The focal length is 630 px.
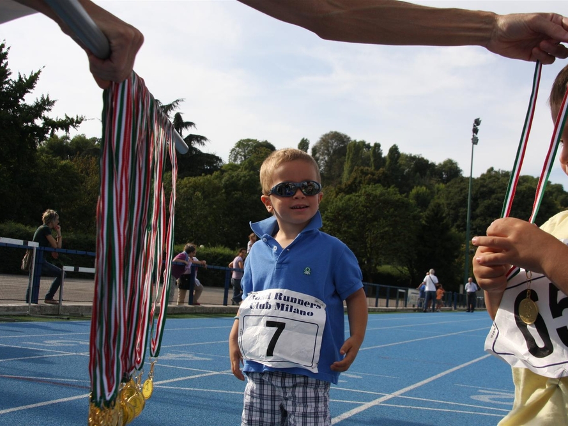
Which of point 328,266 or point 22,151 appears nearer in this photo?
point 328,266

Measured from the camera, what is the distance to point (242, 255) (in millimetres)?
18471

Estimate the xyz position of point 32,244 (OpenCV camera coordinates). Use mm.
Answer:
(-4408, 559, 11085)

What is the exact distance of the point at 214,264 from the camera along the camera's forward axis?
3513cm

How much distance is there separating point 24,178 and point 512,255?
1391 inches

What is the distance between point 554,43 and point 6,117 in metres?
31.8

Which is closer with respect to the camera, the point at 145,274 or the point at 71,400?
the point at 145,274

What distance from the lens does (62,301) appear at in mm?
12733

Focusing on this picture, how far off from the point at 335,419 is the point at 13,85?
99.5 ft

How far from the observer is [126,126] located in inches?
64.5

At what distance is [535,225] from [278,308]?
1.62m

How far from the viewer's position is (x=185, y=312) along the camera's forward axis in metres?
16.1

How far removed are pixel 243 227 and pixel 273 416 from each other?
54.0m

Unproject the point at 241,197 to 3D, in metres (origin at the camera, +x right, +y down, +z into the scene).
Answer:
(-3.94, -1.47, 58.22)

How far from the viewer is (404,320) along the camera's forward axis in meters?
21.9

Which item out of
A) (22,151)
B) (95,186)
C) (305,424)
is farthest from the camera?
(95,186)

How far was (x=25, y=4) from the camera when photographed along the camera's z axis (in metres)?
1.53

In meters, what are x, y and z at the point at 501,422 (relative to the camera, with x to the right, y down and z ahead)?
(0.56, 0.54, 1.64)

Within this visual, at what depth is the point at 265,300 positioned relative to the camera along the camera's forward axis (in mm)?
2996

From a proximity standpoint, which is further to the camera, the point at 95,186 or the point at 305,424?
the point at 95,186

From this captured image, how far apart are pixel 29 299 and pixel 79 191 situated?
98.2 feet

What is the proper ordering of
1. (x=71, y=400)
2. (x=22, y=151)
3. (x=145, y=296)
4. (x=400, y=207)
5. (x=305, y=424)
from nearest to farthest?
1. (x=145, y=296)
2. (x=305, y=424)
3. (x=71, y=400)
4. (x=22, y=151)
5. (x=400, y=207)

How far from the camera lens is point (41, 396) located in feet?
16.4
